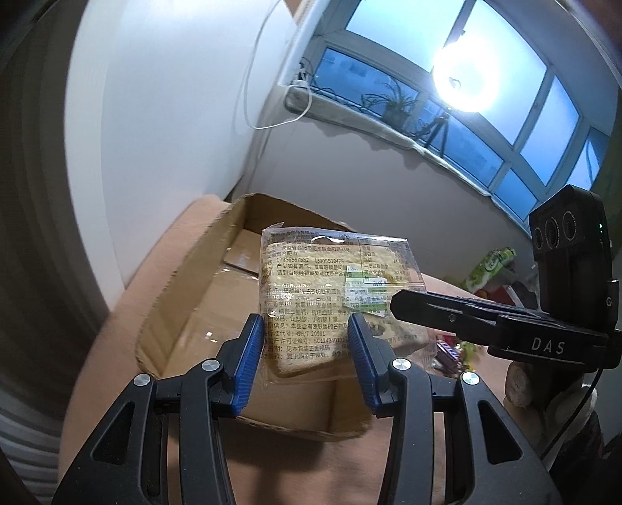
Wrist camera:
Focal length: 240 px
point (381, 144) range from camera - 67.0 cm
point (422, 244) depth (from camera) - 89.8 cm
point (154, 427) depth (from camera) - 4.9 cm
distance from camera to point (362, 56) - 98.2 cm
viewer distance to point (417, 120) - 121.7 cm
